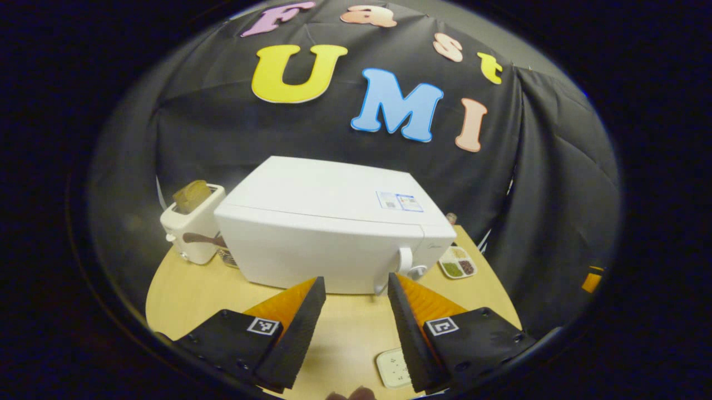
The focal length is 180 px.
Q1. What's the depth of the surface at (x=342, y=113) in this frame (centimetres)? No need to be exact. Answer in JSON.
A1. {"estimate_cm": 59}

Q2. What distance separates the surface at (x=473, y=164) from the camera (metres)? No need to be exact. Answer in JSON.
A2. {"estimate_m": 0.75}

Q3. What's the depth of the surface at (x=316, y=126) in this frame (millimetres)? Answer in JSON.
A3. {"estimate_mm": 597}

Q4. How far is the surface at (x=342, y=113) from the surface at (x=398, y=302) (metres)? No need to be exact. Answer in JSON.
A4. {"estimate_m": 0.67}

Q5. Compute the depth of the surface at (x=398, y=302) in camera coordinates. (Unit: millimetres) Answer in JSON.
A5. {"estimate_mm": 101}

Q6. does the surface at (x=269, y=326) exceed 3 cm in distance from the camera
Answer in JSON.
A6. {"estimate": true}

